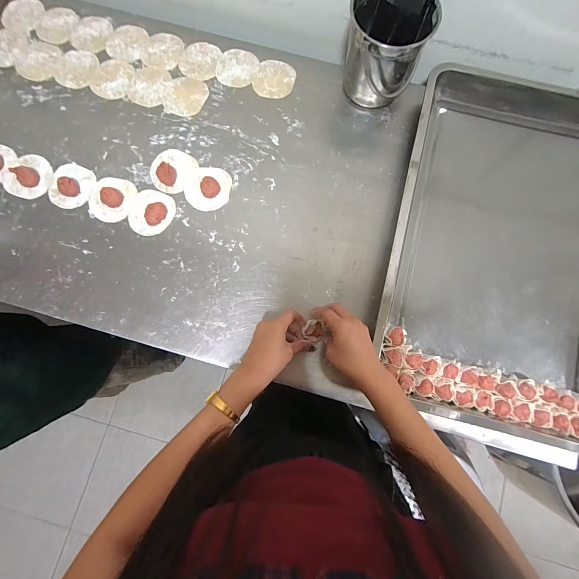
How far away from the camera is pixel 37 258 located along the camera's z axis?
1.708 ft

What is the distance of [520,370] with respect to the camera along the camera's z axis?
492 millimetres

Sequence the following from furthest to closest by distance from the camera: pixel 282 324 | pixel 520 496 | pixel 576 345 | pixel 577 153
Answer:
1. pixel 520 496
2. pixel 577 153
3. pixel 576 345
4. pixel 282 324

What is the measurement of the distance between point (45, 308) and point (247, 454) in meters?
0.437

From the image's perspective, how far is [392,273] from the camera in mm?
470

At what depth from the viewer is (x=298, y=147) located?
55.7cm

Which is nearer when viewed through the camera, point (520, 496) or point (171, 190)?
point (171, 190)

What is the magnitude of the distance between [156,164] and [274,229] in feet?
0.818

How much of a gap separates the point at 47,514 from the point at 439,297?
5.440 feet

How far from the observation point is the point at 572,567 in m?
1.122

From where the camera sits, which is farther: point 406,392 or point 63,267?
point 63,267

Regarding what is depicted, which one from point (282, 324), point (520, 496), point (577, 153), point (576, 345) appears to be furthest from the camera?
point (520, 496)

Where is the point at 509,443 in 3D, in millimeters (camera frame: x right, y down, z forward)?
(344, 241, 472)

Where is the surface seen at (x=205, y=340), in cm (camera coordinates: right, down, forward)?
(-13.9, 8.5, 50.1)

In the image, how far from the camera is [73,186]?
0.530 m

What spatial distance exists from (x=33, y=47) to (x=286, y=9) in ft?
1.593

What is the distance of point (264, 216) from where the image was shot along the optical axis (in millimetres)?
532

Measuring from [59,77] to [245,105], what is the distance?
358 mm

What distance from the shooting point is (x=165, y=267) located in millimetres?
520

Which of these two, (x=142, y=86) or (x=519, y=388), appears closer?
(x=519, y=388)

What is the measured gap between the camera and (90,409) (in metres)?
1.210

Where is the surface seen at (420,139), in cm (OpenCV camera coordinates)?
(22.0, -25.2, 50.6)

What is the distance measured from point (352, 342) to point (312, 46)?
566 mm
